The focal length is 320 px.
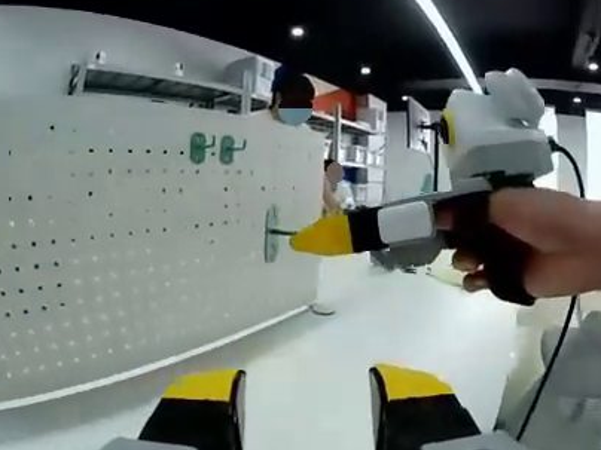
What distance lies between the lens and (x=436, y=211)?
0.166 m

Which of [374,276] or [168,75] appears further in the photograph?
[168,75]

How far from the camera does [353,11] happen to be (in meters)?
2.854

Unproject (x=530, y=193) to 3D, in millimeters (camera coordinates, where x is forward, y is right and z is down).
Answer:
(147, 134, -18)

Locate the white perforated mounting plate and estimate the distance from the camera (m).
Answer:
[100,260], 0.327 m

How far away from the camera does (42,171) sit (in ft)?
0.845

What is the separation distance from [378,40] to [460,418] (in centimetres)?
435.7

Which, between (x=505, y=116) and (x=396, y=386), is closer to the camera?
(x=396, y=386)

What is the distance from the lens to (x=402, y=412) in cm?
7.4

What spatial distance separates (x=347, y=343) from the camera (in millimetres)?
511

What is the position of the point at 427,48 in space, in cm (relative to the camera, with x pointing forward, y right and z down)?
(354.0, 173.0, -240.3)

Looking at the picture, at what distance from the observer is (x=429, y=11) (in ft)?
6.939

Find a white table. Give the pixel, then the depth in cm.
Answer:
(310, 349), 49.2 cm

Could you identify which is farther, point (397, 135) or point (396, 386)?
point (397, 135)

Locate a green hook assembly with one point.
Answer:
(272, 235)

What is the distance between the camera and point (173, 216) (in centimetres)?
40.2

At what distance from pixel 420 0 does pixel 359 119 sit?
2909mm

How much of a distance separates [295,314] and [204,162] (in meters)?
0.361

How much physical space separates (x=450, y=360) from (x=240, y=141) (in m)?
0.488

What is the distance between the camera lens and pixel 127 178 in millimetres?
344
